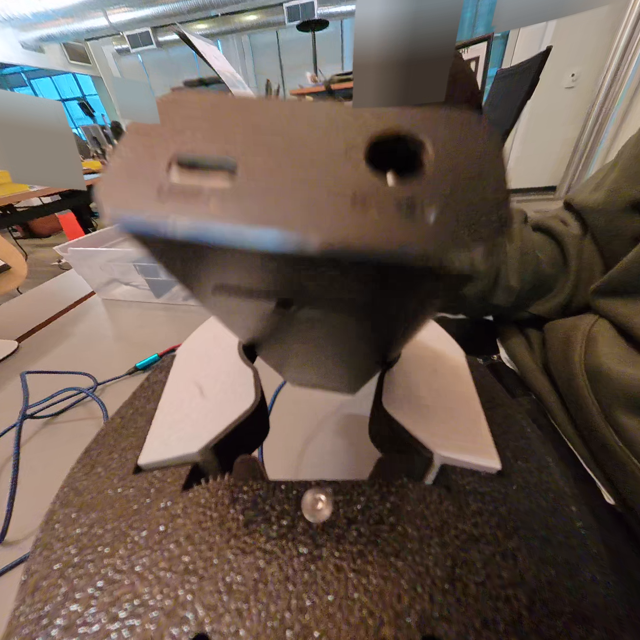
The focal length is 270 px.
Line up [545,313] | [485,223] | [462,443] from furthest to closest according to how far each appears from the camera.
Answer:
[545,313] > [462,443] > [485,223]

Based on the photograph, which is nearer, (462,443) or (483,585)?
(483,585)

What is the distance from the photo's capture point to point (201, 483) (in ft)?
0.21

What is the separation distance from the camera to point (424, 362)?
0.282ft

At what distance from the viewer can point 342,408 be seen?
25.9cm

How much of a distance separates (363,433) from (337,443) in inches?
0.96

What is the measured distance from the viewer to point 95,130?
3876 mm

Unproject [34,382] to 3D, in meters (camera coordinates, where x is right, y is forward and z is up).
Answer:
(-0.351, 0.330, -0.076)

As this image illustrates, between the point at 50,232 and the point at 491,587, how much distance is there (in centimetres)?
539.3

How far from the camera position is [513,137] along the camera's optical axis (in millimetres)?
3129

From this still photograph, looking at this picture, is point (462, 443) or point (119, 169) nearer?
point (119, 169)

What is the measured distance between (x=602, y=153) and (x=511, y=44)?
5.958ft

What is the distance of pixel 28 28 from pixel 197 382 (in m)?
8.38

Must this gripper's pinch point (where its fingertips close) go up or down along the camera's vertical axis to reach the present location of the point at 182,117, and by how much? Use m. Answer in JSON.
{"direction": "up", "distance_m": 0.020}

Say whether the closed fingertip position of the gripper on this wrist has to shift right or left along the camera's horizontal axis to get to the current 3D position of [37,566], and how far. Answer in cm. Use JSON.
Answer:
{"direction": "left", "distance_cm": 4.7}

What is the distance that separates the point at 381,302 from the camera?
47 millimetres

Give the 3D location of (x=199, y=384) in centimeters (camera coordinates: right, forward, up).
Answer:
(-3.5, 7.8, -1.9)

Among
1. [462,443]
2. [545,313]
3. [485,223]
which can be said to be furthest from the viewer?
[545,313]

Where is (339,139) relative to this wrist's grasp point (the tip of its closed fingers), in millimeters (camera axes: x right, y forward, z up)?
(3, -104, 15)

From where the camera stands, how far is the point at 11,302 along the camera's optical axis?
521 mm

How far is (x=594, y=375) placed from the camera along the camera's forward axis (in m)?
0.20

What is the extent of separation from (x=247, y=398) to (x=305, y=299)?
38mm

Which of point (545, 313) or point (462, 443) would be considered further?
point (545, 313)

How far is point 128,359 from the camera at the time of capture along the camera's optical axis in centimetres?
34.9

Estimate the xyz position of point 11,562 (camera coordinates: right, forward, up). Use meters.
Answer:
(-0.212, 0.185, -0.166)

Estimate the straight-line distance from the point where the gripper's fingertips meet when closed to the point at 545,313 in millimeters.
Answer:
290

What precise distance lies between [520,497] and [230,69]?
5.209 ft
